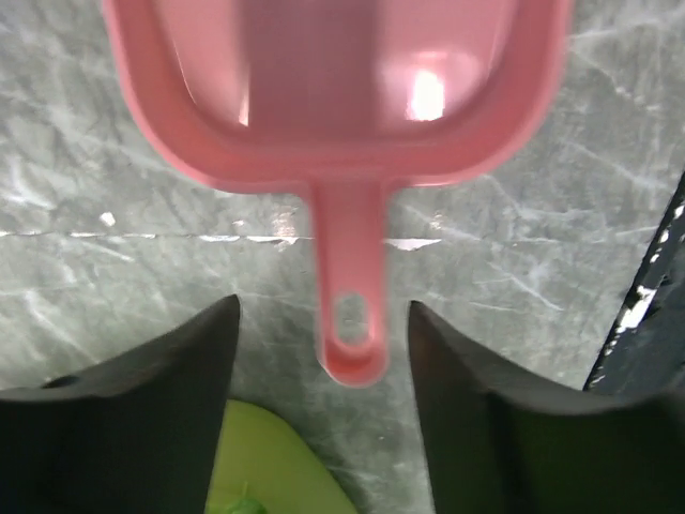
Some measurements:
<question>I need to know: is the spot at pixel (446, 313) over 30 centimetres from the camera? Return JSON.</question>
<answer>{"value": false}</answer>
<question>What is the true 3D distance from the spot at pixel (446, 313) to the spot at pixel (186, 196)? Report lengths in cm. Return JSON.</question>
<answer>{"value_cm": 14.1}</answer>
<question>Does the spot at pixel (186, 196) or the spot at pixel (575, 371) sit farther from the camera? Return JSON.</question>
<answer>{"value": "spot at pixel (575, 371)"}</answer>
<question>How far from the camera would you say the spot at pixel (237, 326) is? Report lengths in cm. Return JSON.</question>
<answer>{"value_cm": 14.7}</answer>
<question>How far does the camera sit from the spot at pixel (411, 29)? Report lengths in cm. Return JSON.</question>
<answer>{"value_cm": 15.1}</answer>
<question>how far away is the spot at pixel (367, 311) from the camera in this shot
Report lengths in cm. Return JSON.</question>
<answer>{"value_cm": 22.0}</answer>
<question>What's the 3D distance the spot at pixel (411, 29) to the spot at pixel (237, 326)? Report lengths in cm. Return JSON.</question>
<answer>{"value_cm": 12.4}</answer>
